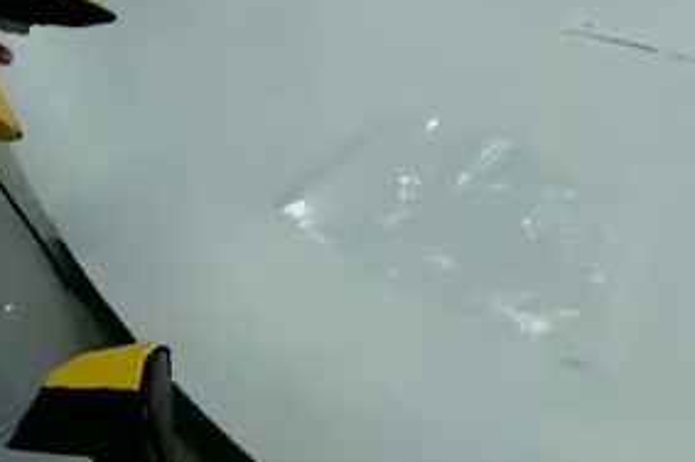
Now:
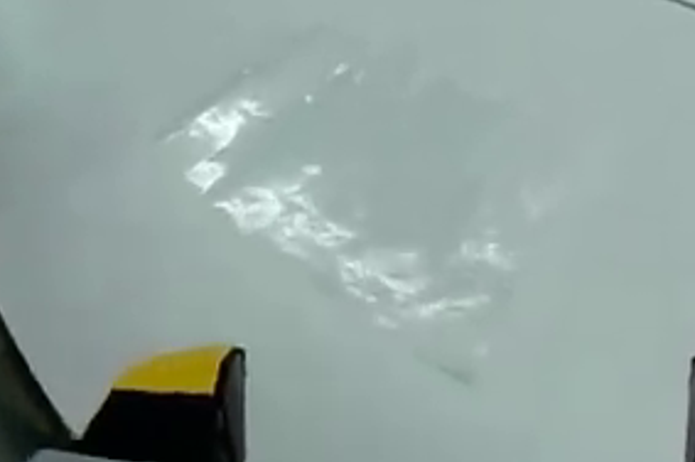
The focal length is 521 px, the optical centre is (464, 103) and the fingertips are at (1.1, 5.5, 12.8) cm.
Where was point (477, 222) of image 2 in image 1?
[566, 257]
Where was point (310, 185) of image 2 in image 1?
[418, 236]
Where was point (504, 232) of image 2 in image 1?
[589, 263]
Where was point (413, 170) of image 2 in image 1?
[505, 220]
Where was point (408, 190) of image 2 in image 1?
[504, 236]
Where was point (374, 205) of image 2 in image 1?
[477, 248]
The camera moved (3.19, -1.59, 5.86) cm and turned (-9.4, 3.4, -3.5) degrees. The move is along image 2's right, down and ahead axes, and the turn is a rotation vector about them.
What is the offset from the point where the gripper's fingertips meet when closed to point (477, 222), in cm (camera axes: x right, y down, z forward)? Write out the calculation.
In image 1: (566, 257)
Lens distortion: too large to triangulate
Depth: about 26.8 cm
Right of the camera: about 0.7 cm
Down from the camera: about 6.3 cm
Offset = (right, down, depth) - fingertips = (0.7, 6.3, 26.8) - (1.1, 5.5, 12.8) = (-0.4, 0.8, 14.0) cm
Between the fingers? no
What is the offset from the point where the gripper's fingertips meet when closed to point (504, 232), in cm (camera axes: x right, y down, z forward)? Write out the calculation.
In image 1: (589, 263)
Lens distortion: too large to triangulate
Depth: about 26.4 cm
Right of the camera: about 2.1 cm
Down from the camera: about 6.7 cm
Offset = (right, down, depth) - fingertips = (2.1, 6.7, 26.4) - (1.1, 5.5, 12.8) = (1.0, 1.2, 13.6) cm
Between the fingers? no
